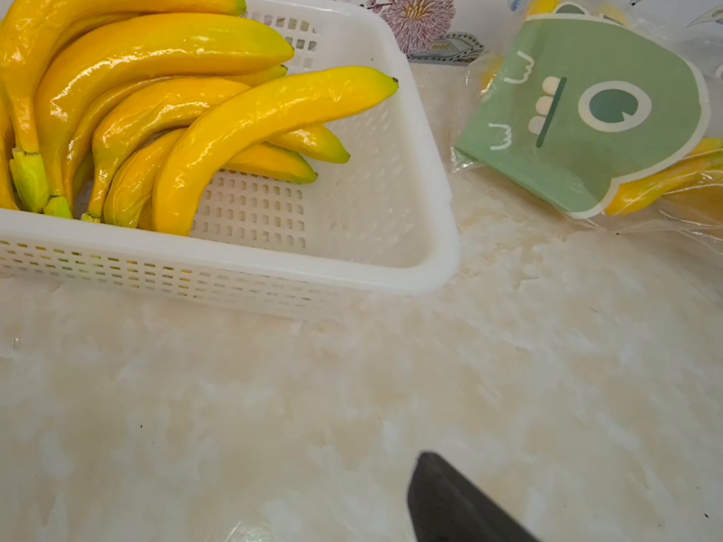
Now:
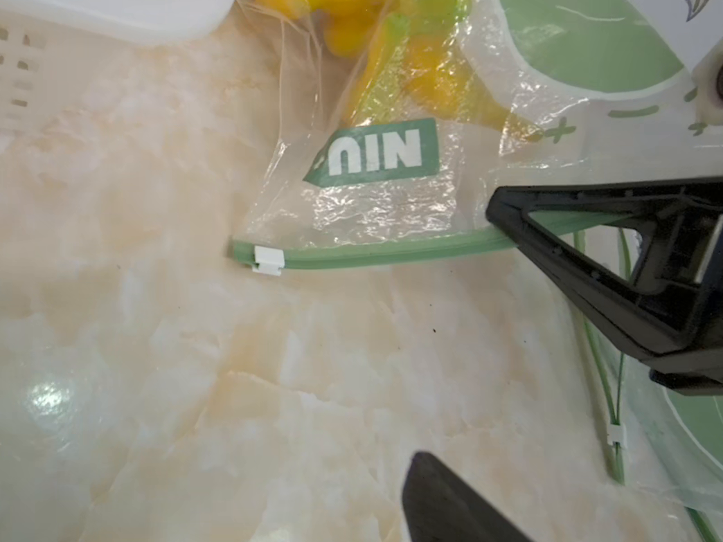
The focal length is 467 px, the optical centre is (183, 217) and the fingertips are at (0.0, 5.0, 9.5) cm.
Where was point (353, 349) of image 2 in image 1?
[603, 515]
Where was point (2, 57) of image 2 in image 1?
[295, 296]
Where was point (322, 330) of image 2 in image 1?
[564, 492]
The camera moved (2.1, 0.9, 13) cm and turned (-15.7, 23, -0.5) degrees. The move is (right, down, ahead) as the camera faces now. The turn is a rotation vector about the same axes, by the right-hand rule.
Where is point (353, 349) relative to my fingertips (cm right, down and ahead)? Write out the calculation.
Same point in image 1: (603, 515)
Lens distortion: small, but non-square pixels can throw off triangulation
Depth ≈ 23.3 cm
Right of the camera ≈ 8.5 cm
Down from the camera ≈ 6.2 cm
Offset = (right, down, depth) − fingertips = (8.5, 6.2, 23.3) − (0.0, 5.0, 9.5) = (8.5, 1.2, 13.8) cm
Between the fingers? no
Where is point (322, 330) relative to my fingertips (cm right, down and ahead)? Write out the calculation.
Same point in image 1: (564, 492)
Lens distortion: small, but non-square pixels can throw off triangulation
Depth ≈ 22.9 cm
Right of the camera ≈ 6.8 cm
Down from the camera ≈ 5.2 cm
Offset = (right, down, depth) − fingertips = (6.8, 5.2, 22.9) − (0.0, 5.0, 9.5) = (6.8, 0.2, 13.4) cm
Between the fingers? no
